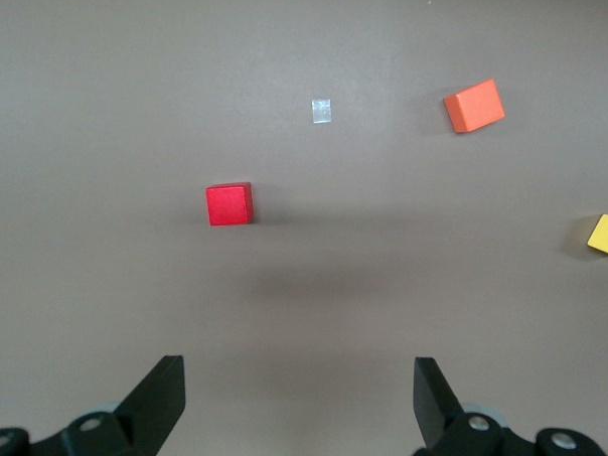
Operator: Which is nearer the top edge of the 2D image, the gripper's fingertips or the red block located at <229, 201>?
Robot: the red block located at <229, 201>
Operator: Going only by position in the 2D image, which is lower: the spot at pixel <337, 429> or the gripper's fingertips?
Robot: the spot at pixel <337, 429>
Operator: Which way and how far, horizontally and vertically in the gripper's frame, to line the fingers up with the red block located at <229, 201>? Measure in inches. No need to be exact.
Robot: left by 4 and up by 2
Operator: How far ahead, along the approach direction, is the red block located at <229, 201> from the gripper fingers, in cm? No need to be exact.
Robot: 33
